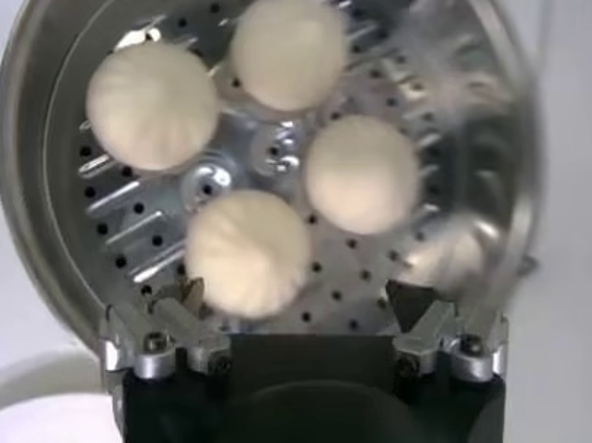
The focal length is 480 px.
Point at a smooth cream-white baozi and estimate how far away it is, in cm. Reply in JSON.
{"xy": [154, 105], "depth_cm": 25.6}
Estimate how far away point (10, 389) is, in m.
0.386
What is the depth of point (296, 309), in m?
0.310
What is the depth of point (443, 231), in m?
0.330
